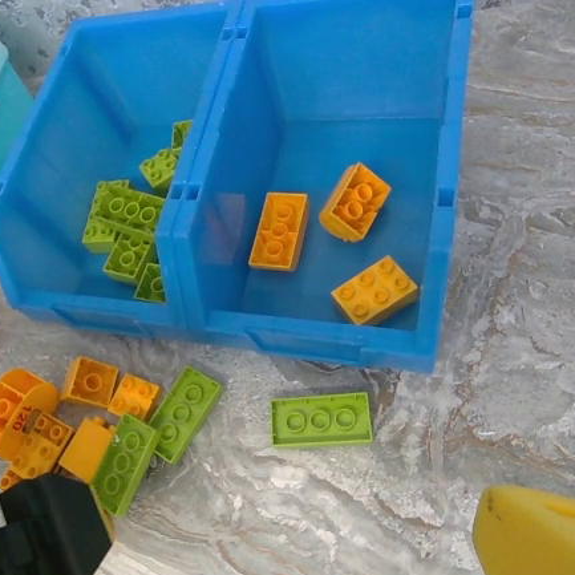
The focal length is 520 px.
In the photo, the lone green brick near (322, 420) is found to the right of the gripper.
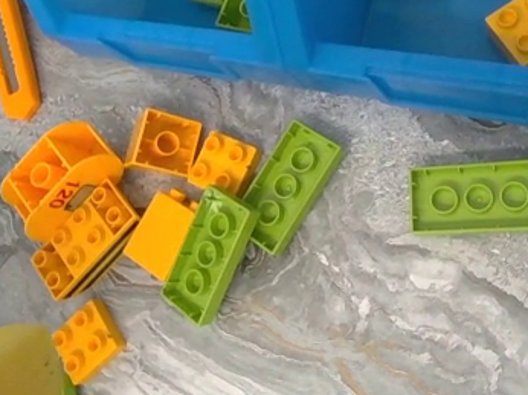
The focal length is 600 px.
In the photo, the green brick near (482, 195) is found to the right of the gripper.
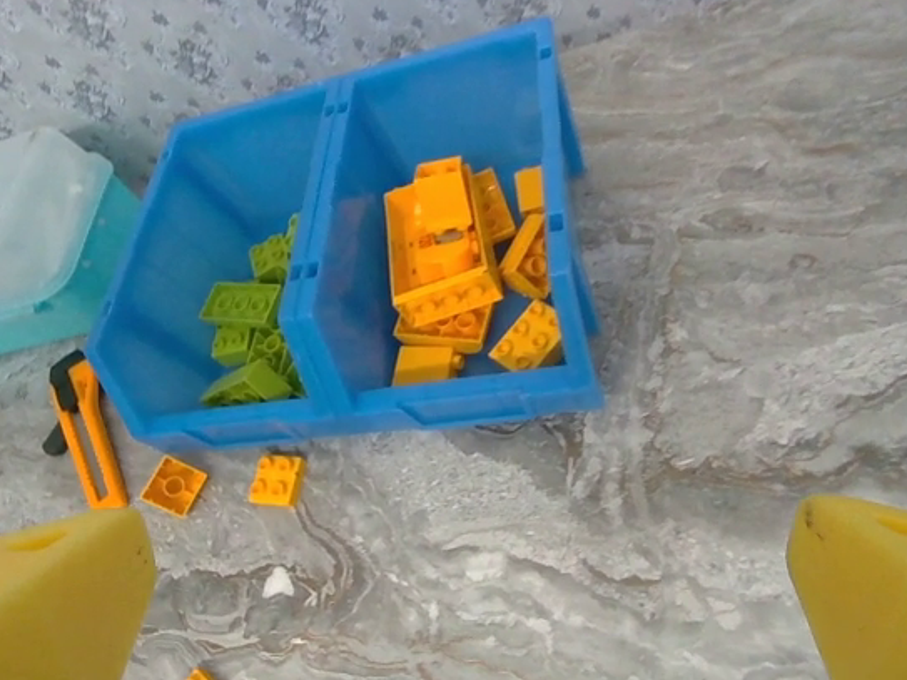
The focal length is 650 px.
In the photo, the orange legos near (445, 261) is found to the left of the gripper.
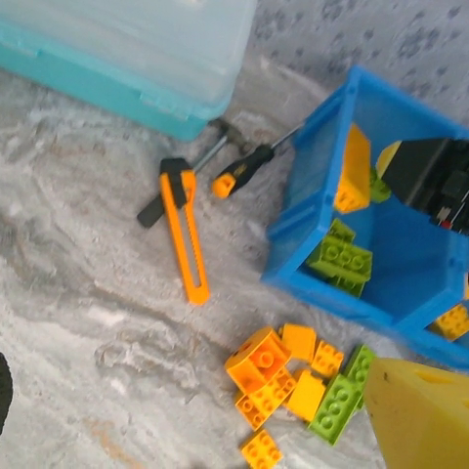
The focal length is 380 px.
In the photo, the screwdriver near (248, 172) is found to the right of the gripper.
